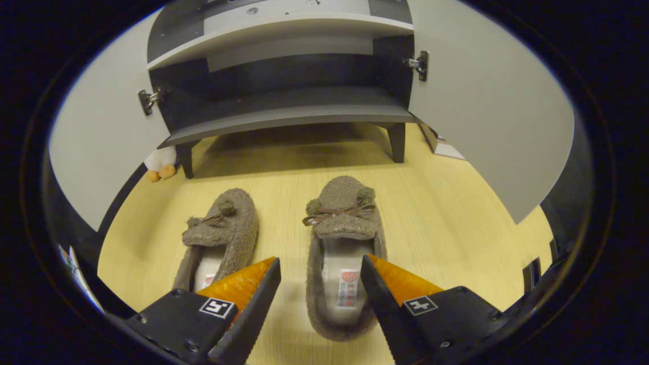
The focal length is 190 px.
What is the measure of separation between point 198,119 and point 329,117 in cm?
27.8

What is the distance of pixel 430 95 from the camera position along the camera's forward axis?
0.203m

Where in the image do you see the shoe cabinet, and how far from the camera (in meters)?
(285, 112), 0.269 meters

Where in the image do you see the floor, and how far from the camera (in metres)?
(451,219), 0.249 metres

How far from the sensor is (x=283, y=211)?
27.3 centimetres

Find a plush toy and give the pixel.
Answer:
(158,164)

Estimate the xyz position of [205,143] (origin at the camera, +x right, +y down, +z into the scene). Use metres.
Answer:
(-0.360, -0.139, 0.461)

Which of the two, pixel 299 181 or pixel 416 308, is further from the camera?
pixel 299 181

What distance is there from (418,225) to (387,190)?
3.48 inches

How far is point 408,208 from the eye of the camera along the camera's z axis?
271 mm

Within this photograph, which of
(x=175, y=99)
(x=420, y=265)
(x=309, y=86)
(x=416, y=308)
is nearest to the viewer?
(x=416, y=308)

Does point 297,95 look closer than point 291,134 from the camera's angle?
Yes

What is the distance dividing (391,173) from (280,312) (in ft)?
1.041

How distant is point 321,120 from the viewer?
10.20 inches

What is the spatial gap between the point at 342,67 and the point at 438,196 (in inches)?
16.91

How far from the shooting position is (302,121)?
0.843ft

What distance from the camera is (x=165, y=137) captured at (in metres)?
0.234

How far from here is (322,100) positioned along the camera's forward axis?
1.027 ft

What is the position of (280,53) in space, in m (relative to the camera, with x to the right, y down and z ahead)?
(-0.109, -0.390, 0.357)

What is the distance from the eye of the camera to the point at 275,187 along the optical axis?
0.313m
